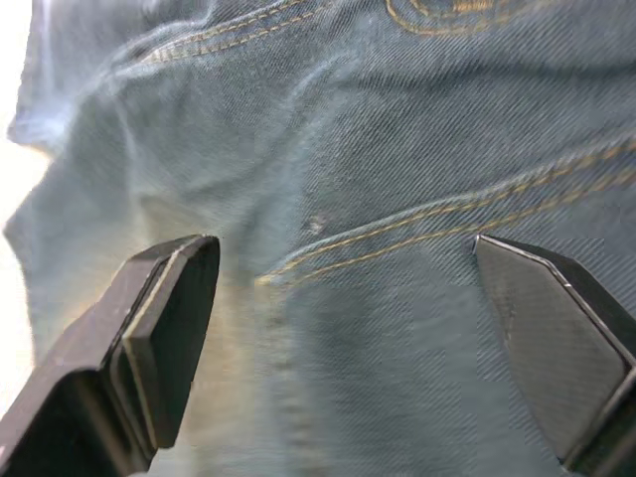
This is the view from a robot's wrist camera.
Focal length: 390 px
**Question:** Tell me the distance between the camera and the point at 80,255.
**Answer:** about 19.1 cm

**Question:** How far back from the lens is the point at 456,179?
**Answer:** about 10.2 cm

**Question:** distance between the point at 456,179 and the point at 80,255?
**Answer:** about 17.9 cm

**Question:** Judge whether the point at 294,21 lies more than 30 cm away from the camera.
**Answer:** no

